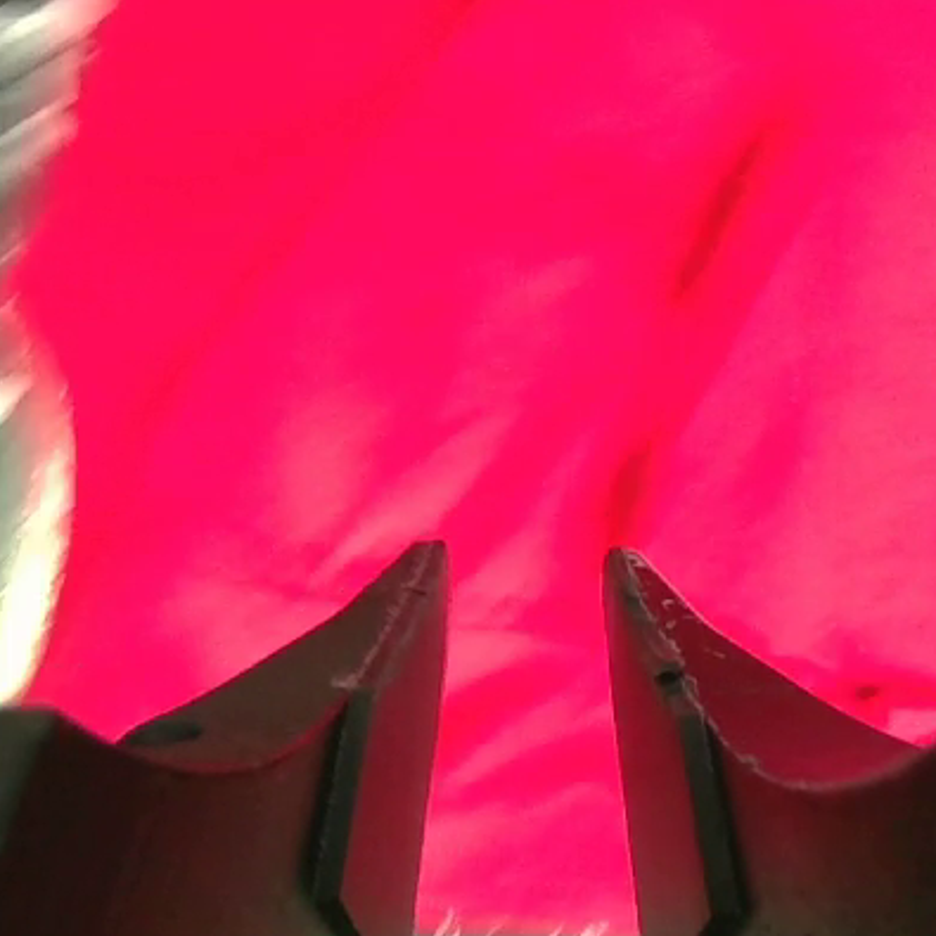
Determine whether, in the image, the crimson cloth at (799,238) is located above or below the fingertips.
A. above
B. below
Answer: A
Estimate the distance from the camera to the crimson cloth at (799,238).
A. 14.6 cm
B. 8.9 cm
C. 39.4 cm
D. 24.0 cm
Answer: D
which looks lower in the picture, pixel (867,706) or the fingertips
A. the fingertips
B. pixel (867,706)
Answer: B
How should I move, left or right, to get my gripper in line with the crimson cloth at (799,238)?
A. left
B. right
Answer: B
